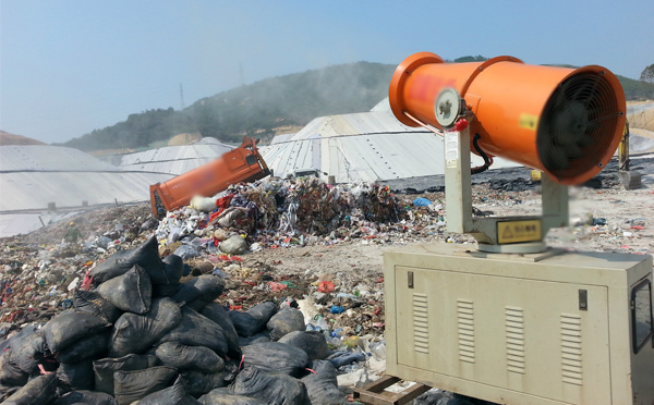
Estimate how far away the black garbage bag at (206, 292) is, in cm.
363.1
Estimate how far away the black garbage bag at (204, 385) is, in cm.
300.4
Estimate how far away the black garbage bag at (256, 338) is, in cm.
372.3
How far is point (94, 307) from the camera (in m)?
3.09
